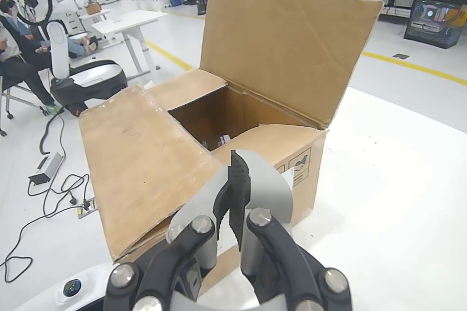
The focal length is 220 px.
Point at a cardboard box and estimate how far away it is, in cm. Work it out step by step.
Location: (269, 84)
Edges: (85, 148), (344, 90)
Size in pixels = √((344 - 85)² + (148 - 90)²) = 265 px
Real size ≈ 31.3 cm
Distance = focal length × real size / size in pixels = 220 × 31.3 / 265 = 26.0 cm
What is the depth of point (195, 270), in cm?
8.3
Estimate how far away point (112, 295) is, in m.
0.066
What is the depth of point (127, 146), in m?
0.252
